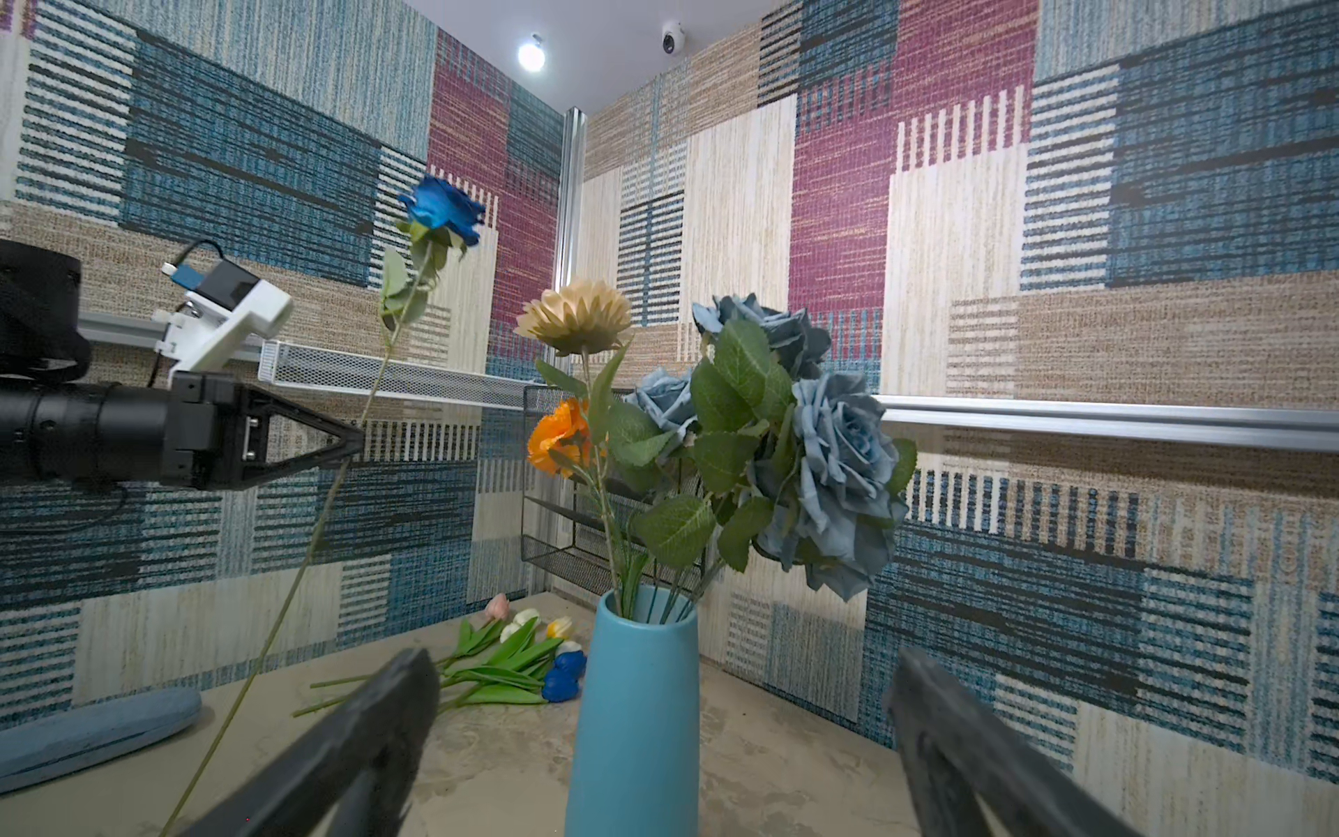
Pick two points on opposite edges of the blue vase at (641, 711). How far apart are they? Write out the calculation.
Physical size: about 7.8 cm
Edge pixels: (580, 710), (698, 712)
Apparent size = sqrt((698 - 580)^2 + (712 - 710)^2) = 118 px
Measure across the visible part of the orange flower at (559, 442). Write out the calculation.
Physical size: about 6.4 cm
Edge pixels: (546, 471), (578, 406)
Apparent size = sqrt((578 - 546)^2 + (471 - 406)^2) = 72 px
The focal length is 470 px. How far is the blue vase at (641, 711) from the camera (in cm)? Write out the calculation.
Depth = focal length * physical size / apparent size = 470 * 7.8 / 118 = 31.1 cm
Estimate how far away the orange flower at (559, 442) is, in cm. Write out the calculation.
Depth = focal length * physical size / apparent size = 470 * 6.4 / 72 = 41.8 cm
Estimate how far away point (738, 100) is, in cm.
74.9
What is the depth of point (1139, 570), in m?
0.463
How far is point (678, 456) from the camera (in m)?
0.292
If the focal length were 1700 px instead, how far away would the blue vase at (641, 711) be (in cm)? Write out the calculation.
Depth = focal length * physical size / apparent size = 1700 * 7.8 / 118 = 112.4 cm
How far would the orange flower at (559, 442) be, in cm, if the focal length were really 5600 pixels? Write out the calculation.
Depth = focal length * physical size / apparent size = 5600 * 6.4 / 72 = 497.8 cm
